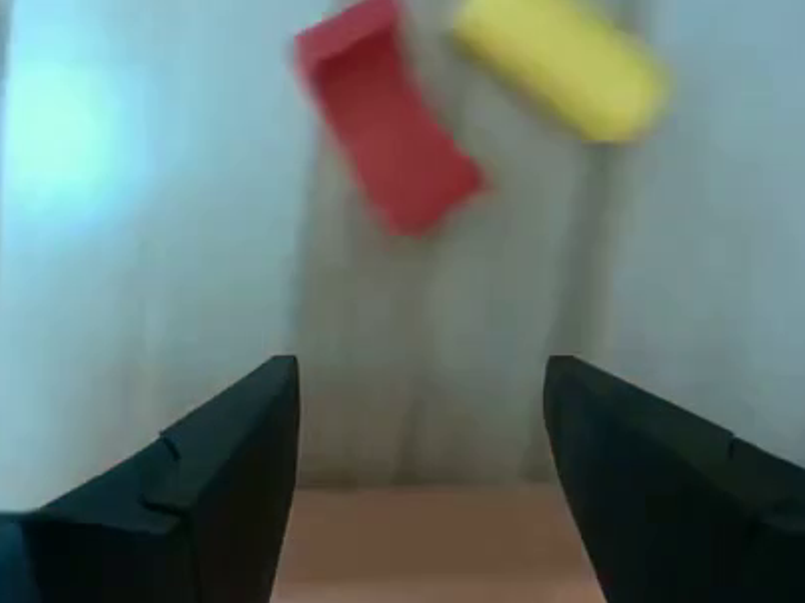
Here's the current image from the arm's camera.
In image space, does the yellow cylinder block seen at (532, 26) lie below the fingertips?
no

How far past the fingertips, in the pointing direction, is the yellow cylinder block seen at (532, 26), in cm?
9.0

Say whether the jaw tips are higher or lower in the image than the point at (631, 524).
higher

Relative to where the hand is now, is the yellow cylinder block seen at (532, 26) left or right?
right

